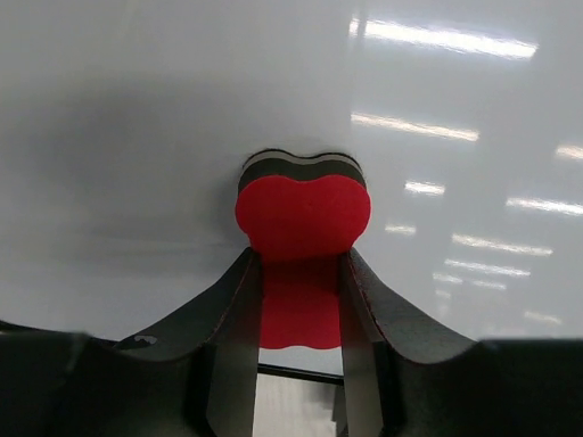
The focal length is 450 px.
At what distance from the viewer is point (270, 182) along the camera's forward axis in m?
0.125

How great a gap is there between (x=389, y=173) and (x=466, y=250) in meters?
0.046

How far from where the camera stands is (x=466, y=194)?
0.151 meters

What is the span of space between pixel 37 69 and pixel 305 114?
78 mm

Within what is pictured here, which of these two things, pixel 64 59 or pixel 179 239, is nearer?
pixel 64 59

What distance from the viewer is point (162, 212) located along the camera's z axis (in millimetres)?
155

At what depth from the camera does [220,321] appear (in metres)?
0.087

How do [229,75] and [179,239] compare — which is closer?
[229,75]

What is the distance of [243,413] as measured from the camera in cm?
9.6

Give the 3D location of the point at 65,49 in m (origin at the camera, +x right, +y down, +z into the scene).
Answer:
(-0.063, -0.047, 0.124)

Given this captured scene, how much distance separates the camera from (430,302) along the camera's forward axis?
0.584 ft

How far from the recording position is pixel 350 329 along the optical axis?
96 millimetres

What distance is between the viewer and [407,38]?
123 mm

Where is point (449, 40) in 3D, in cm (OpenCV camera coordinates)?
(4.5, -5.1, 12.4)

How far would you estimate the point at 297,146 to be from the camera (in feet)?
0.469

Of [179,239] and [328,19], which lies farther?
[179,239]

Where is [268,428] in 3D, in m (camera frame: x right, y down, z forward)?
(-0.011, 0.103, 0.221)

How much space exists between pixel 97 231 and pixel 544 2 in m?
0.158

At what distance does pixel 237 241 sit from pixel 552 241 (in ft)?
0.386

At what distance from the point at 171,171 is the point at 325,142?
5.1 cm

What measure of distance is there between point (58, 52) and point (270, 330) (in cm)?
10.6
